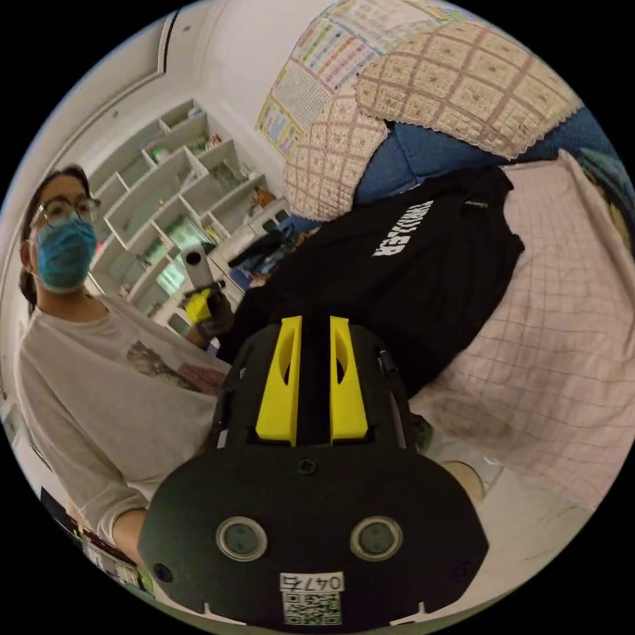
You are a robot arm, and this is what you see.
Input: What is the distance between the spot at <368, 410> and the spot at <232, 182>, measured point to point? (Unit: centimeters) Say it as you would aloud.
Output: three hundred nine centimetres
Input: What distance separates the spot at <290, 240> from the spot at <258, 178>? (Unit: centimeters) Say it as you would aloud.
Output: one hundred thirty-three centimetres
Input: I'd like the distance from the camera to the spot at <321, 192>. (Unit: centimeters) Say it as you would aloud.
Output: one hundred seven centimetres
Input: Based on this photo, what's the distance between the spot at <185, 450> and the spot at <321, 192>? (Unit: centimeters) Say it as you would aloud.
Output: one hundred thirty-five centimetres
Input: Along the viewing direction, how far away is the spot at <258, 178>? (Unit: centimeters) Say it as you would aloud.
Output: one hundred eighty-three centimetres
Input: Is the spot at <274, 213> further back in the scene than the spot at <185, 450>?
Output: yes
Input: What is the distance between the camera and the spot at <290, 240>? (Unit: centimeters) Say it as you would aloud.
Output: one hundred twenty-seven centimetres
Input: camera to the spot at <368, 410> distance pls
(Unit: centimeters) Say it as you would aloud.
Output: seven centimetres
